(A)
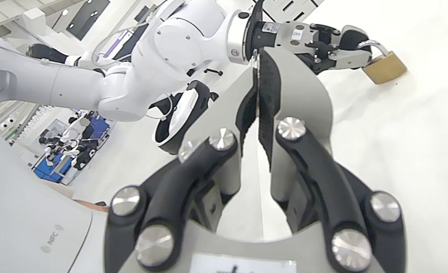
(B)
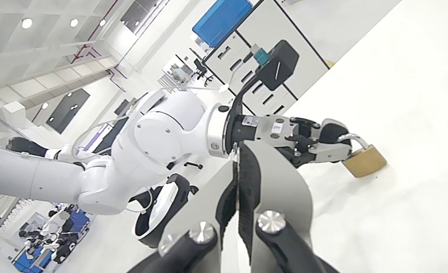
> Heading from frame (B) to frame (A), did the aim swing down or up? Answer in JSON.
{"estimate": "down"}
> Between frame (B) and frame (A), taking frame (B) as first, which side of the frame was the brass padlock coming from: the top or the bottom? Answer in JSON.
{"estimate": "the bottom"}
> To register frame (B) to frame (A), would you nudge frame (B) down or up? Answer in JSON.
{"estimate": "up"}
